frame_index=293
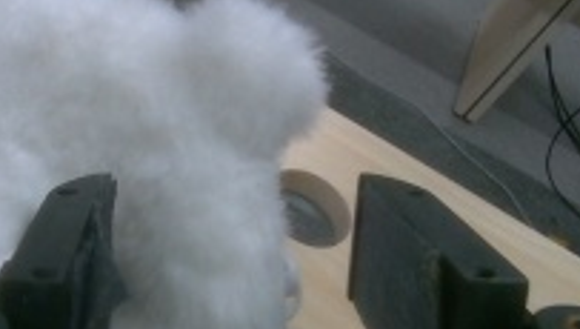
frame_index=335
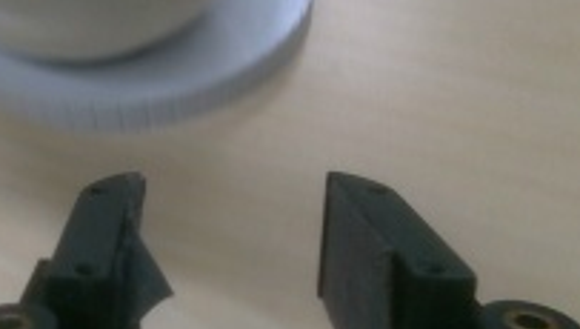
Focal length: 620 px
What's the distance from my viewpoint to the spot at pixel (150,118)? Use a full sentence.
Along the camera's viewing axis, the spot at pixel (150,118) is 230 millimetres out.
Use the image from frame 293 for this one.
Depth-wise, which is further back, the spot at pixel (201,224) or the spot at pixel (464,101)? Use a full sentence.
Between the spot at pixel (201,224) and the spot at pixel (464,101), the greater distance from the camera belongs to the spot at pixel (464,101).
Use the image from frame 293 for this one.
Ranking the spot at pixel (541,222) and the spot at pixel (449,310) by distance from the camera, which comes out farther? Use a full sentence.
Between the spot at pixel (541,222) and the spot at pixel (449,310), the greater distance from the camera belongs to the spot at pixel (541,222).
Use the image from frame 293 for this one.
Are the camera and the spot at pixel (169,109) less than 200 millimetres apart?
Yes
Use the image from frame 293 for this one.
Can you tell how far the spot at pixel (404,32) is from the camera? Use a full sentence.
The spot at pixel (404,32) is at a depth of 1840 millimetres.
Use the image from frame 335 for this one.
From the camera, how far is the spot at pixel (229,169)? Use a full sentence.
From the lens, the spot at pixel (229,169) is about 223 millimetres away.
